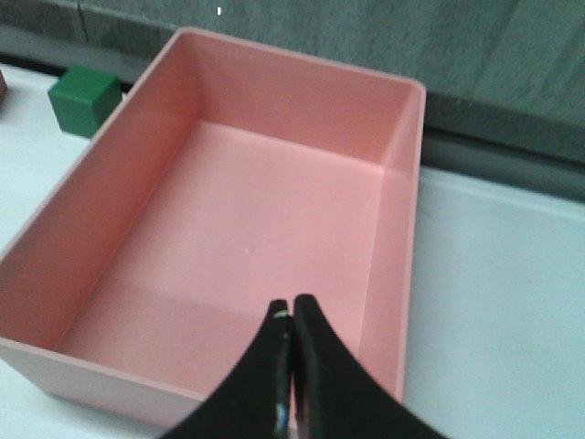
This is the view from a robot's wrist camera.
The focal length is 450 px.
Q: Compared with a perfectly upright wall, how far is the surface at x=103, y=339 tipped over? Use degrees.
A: 90
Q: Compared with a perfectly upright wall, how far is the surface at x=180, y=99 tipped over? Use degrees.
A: 5
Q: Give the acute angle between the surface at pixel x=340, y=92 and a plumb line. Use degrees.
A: 3
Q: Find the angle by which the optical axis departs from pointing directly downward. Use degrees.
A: 39
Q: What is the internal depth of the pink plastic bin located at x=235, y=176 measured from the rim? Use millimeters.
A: 98
